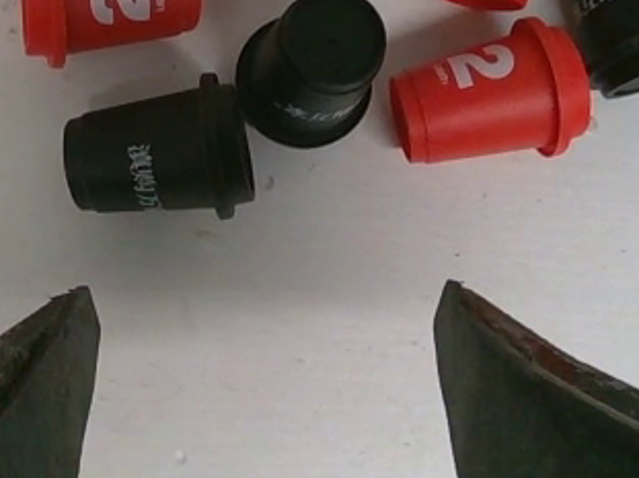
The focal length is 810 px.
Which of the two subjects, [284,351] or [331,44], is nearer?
[331,44]

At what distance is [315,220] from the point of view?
223 millimetres

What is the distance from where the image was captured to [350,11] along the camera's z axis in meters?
0.184

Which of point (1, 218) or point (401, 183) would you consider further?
point (401, 183)

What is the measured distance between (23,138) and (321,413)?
0.359 ft

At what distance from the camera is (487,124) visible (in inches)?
8.09

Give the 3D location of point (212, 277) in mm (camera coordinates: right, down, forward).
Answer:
(-29, 10, 217)

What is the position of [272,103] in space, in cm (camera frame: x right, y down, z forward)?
(-1.2, -3.4, 20.0)

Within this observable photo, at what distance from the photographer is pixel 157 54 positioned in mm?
215

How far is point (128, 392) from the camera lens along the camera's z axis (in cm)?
21.2

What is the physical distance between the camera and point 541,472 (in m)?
0.099

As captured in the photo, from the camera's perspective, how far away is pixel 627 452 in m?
0.079

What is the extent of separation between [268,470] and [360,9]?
122 millimetres

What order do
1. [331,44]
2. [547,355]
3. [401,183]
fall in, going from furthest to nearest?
[401,183] > [331,44] > [547,355]

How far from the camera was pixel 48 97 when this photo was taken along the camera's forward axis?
20.9 cm

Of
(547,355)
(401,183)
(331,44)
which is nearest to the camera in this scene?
(547,355)

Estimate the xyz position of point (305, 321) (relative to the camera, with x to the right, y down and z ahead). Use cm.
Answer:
(-0.4, 2.2, 22.1)

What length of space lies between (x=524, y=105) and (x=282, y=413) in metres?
0.101

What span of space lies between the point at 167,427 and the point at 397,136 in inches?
3.98

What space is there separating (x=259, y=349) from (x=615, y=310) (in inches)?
3.97

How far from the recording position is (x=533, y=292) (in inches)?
9.22

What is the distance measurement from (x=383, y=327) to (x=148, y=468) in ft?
0.241

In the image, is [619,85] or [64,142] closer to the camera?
[64,142]
